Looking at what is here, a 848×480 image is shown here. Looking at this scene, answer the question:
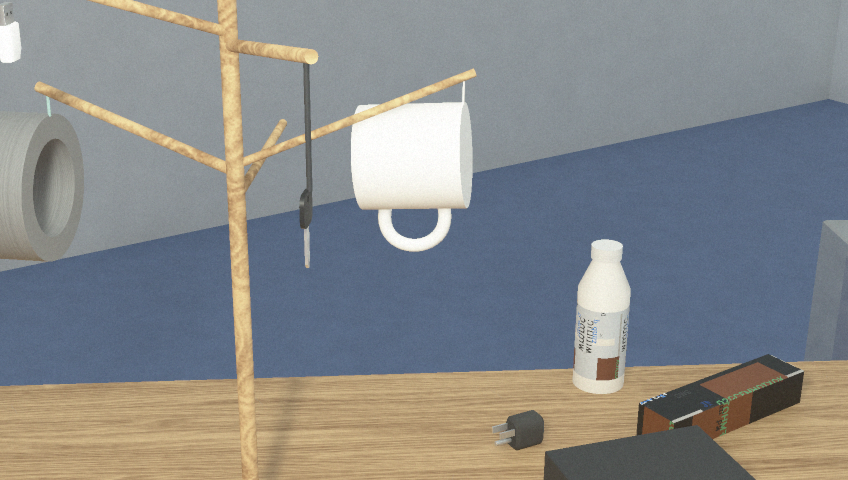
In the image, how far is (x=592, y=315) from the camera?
1196 mm

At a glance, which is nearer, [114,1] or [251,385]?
[114,1]

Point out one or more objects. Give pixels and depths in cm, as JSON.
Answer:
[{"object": "bottle", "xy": [602, 321], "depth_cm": 119.5}, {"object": "USB stick", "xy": [9, 34], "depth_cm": 71.7}]

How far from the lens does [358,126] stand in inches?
34.81

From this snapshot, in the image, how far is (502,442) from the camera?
1115mm

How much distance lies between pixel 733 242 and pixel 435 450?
2376mm

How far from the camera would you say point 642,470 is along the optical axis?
3.112 ft

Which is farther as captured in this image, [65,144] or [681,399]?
[681,399]

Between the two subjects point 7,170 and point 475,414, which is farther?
point 475,414

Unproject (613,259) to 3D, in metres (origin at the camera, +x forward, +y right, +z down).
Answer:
(1.183, 0.182, 0.019)

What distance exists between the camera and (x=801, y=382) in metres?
1.199

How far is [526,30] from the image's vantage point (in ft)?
12.556

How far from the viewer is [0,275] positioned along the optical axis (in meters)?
3.084

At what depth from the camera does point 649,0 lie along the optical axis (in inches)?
160.74

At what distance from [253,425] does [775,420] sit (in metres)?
0.522

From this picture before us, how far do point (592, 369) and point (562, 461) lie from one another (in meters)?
0.266

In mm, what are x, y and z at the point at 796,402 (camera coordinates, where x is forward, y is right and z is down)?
(1205, 365, 159)

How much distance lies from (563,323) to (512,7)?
4.238 ft
